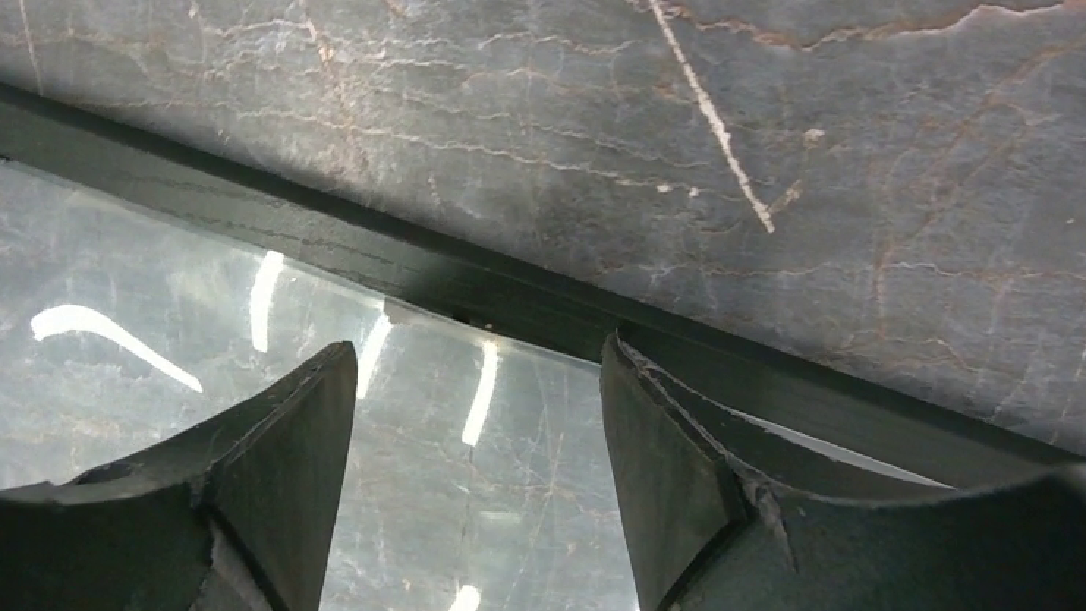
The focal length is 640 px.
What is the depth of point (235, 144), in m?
0.17
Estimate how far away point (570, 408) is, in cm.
17.7
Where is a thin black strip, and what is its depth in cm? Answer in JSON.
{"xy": [479, 287], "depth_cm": 16.6}
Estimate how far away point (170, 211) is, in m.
0.18
